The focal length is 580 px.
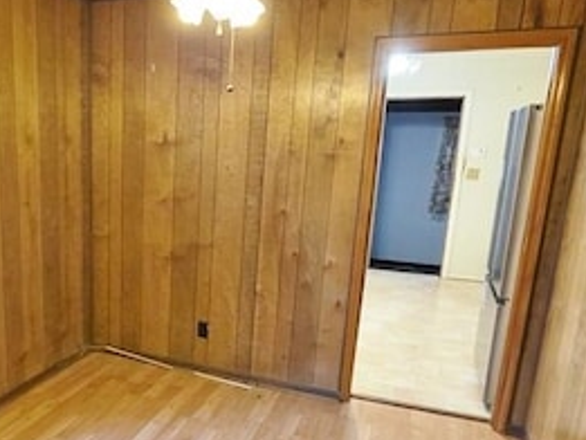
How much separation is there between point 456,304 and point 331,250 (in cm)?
295

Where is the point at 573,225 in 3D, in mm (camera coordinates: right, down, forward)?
(1160, 51, 2994)

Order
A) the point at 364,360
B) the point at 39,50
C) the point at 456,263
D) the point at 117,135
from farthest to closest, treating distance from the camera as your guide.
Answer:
the point at 456,263 > the point at 364,360 > the point at 117,135 > the point at 39,50

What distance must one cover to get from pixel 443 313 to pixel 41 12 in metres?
4.23

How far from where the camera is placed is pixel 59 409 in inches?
115

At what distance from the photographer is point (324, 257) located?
345cm

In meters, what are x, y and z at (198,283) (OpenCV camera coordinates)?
(-0.62, 0.41, 3.63)

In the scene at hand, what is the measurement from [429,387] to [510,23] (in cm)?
209

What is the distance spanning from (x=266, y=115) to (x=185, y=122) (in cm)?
49

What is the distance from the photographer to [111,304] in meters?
3.76

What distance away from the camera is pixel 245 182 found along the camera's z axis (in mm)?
3489

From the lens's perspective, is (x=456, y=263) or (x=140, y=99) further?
(x=456, y=263)

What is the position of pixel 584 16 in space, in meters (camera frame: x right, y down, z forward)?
(1.21, -0.88, 3.12)

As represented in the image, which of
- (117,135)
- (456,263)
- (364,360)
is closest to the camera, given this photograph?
(117,135)

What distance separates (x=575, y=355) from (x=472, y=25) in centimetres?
160

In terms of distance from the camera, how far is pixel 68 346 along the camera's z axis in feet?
11.6

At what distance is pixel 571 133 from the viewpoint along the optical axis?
3.16 meters

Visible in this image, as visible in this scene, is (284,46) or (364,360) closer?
(284,46)

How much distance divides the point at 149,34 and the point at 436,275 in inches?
192

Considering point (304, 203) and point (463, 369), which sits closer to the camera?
point (304, 203)

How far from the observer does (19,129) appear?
2.90 metres

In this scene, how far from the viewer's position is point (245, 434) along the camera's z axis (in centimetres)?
297

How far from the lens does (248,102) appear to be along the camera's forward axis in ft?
11.3
